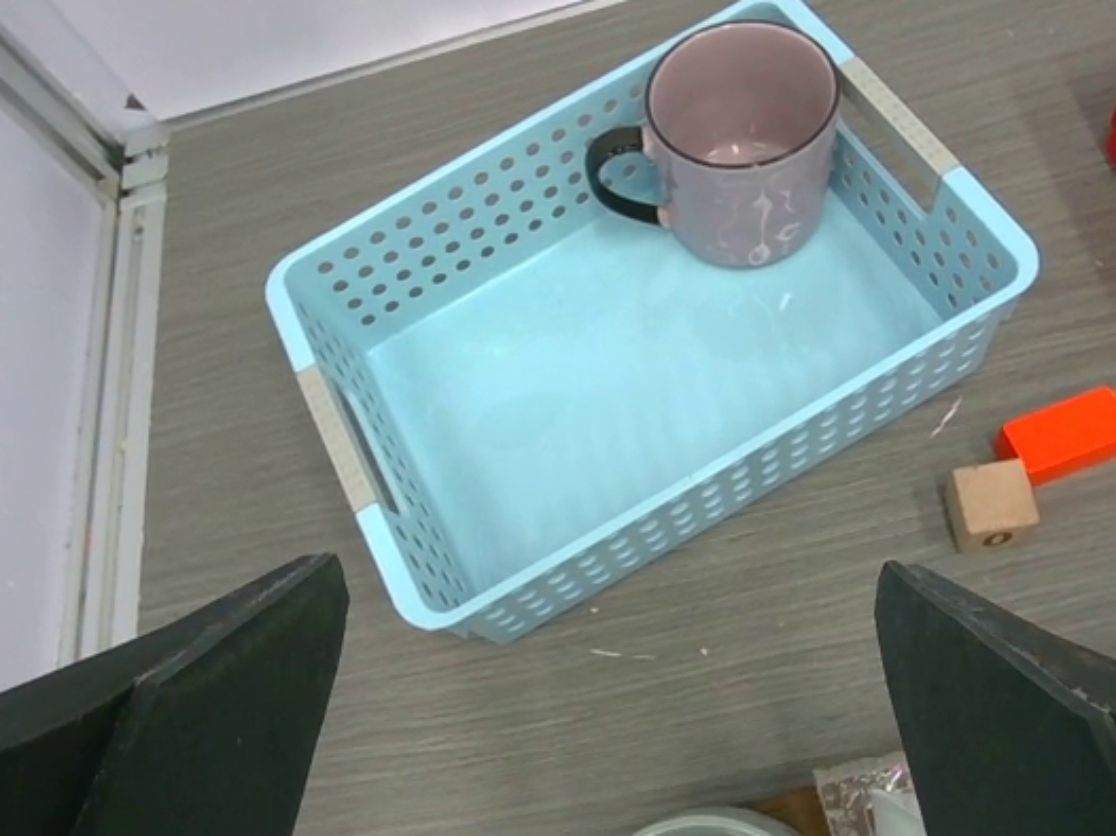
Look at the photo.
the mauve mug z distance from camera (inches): 18.7
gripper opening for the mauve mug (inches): 3.8
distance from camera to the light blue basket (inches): 18.8
